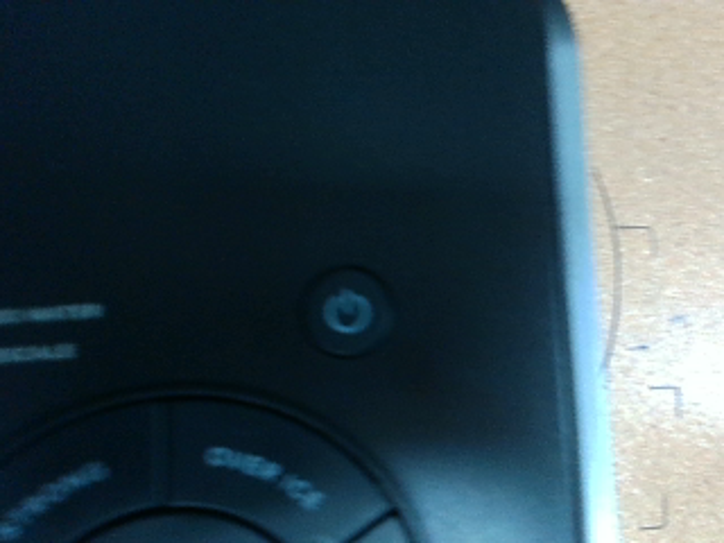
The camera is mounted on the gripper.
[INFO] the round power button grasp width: 12 mm.
